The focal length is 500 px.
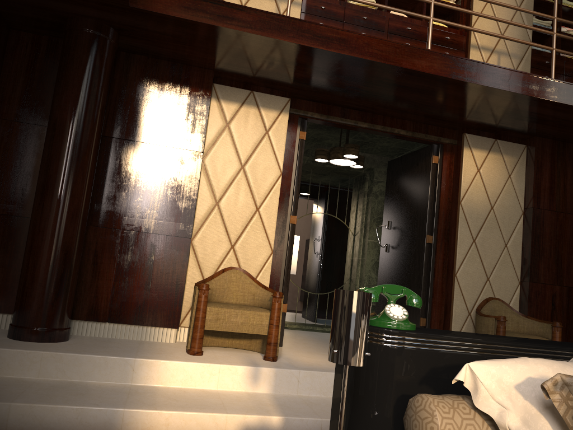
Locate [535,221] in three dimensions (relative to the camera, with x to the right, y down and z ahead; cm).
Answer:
(204, 5, 407)

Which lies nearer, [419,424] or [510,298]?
[419,424]

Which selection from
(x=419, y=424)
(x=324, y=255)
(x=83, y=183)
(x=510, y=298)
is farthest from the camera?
(x=324, y=255)

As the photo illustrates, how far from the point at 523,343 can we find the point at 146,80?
2.89m

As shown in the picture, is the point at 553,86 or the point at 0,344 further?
the point at 553,86

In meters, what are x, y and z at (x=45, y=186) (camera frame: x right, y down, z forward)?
(-1.40, -0.16, 2.88)

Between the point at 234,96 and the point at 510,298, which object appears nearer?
the point at 234,96

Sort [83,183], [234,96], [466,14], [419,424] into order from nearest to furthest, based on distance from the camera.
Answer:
[419,424] → [83,183] → [234,96] → [466,14]

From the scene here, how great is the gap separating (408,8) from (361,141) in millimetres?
1349

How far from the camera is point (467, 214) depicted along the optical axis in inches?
159

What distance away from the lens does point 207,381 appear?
8.87ft

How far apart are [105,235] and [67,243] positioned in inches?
15.3

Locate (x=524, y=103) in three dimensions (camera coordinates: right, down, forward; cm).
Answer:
(169, -79, 353)

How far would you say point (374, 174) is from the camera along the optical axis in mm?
5621

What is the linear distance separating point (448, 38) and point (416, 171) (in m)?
1.15

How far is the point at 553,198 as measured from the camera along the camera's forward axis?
4136mm

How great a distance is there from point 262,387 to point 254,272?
98 cm

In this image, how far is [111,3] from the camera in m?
2.80

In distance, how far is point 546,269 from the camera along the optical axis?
13.3ft

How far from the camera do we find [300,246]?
18.6 ft

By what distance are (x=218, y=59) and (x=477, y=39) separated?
2.31m

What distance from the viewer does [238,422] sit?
2.27 metres

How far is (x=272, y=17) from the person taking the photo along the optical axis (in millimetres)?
3014
